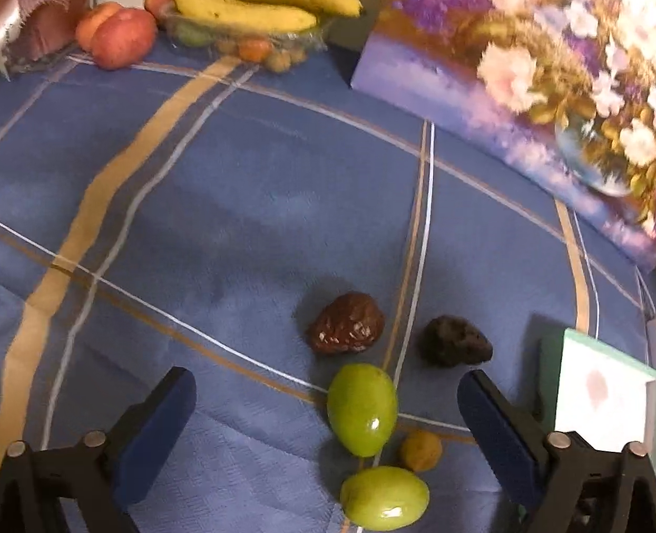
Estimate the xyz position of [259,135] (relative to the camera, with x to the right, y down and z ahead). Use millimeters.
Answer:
(-55, -106, 242)

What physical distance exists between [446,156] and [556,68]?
167 mm

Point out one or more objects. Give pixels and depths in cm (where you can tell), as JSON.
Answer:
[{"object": "clear fruit box", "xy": [254, 45]}, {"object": "small yellow fruit", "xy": [421, 450], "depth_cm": 15.7}, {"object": "flower painting", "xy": [556, 20]}]

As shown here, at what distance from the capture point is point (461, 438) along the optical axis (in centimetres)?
18.3

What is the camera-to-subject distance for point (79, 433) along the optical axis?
12.5cm

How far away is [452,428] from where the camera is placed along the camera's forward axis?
0.606 feet

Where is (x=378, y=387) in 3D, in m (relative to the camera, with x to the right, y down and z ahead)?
(0.025, 0.061, 0.154)

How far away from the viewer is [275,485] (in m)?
0.146

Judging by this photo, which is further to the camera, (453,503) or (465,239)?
(465,239)

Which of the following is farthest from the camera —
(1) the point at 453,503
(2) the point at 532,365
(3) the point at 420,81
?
(3) the point at 420,81

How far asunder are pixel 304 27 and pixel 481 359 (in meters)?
0.326

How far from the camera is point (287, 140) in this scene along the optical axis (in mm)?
246

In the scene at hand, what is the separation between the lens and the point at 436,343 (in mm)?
182

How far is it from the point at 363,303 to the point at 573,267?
26.8 cm

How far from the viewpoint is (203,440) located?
0.147m

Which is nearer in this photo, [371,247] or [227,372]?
[227,372]

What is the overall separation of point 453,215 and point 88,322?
0.281 meters

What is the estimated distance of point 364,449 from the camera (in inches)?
5.88
